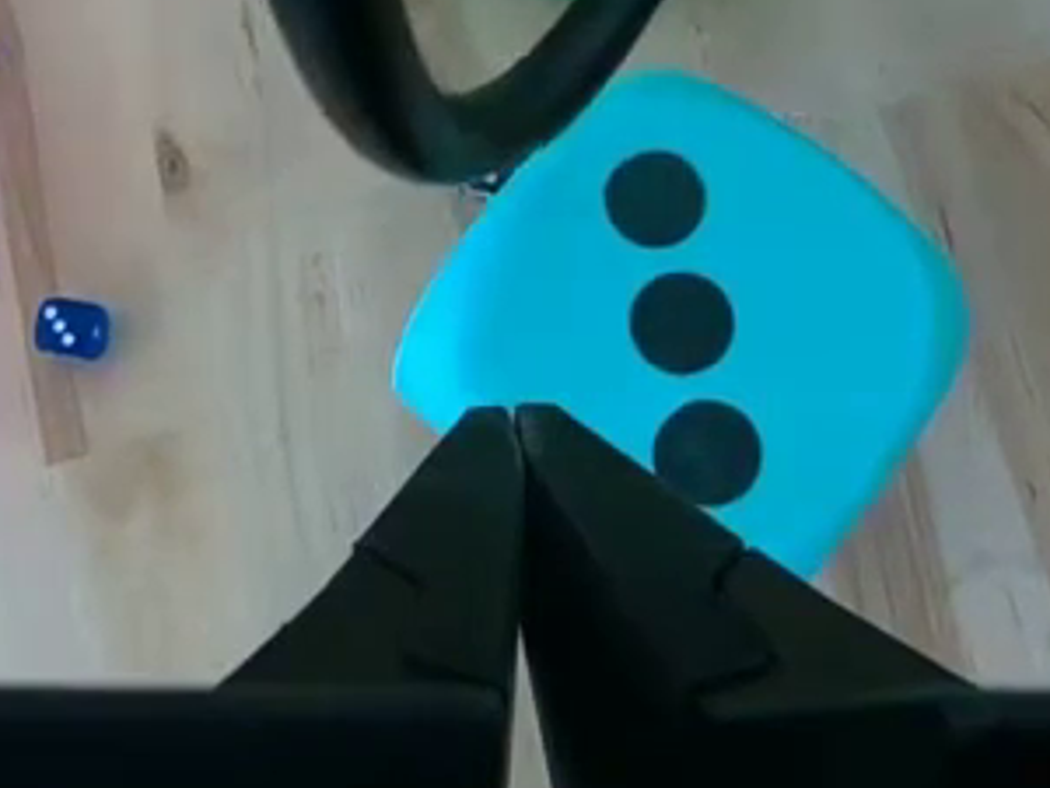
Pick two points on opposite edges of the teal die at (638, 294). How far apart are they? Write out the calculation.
True span ≈ 7.7 cm
Edges: (498, 201), (894, 465)
Apparent span = √((894 - 498)² + (465 - 201)²) = 476 px
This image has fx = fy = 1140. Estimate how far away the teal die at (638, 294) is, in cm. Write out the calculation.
Depth = focal length × true span / apparent span = 1140 × 7.7 / 476 = 18.4 cm
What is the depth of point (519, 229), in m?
0.195
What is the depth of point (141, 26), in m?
0.303
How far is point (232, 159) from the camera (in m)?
0.291
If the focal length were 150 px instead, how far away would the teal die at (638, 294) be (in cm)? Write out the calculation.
Depth = focal length × true span / apparent span = 150 × 7.7 / 476 = 2.4 cm
